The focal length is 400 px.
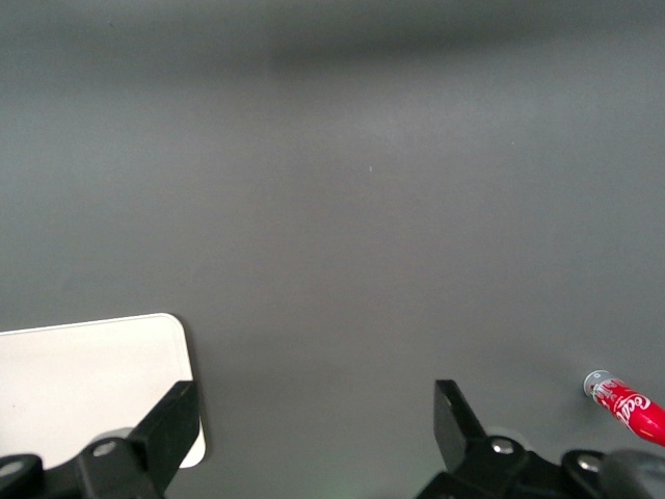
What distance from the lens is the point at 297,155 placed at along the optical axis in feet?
1.968

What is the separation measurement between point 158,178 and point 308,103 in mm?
252

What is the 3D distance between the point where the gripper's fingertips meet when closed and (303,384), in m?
0.522

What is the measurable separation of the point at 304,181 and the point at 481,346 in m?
0.383

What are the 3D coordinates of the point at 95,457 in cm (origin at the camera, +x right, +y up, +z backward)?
(-5.7, -4.9, -9.4)

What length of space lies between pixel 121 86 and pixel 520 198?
62.0cm

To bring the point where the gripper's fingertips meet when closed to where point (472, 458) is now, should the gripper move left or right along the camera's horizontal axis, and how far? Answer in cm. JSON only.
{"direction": "right", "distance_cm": 4.1}

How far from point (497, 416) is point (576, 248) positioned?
299 mm

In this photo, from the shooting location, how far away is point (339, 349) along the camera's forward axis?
2.099ft

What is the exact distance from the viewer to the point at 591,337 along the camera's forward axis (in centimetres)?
64.1

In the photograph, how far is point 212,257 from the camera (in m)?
0.618

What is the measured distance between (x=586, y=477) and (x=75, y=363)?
0.756 m

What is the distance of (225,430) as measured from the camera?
0.659m

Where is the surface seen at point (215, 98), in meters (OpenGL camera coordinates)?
(-0.179, 0.224, -0.588)

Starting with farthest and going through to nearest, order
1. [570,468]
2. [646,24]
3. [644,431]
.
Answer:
[646,24]
[644,431]
[570,468]

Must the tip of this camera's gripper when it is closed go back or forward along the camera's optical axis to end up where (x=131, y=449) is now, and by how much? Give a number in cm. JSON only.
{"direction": "back", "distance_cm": 5.1}

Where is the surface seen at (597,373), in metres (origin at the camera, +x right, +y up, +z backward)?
(0.424, -0.201, -0.645)

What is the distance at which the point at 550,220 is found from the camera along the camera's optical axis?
2.017ft

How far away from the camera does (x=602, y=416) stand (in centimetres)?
65.6

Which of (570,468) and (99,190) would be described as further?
(99,190)

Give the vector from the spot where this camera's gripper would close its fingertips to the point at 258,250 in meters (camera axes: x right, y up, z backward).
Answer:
(-0.112, 0.053, -0.463)

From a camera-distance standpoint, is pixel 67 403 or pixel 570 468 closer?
pixel 570 468

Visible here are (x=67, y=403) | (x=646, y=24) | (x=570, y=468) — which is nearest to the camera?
(x=570, y=468)

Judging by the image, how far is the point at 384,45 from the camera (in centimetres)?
57.8

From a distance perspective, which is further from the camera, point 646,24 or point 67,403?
point 67,403

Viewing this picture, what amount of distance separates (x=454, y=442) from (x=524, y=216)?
57.6 cm

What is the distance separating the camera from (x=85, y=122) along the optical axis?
0.591m
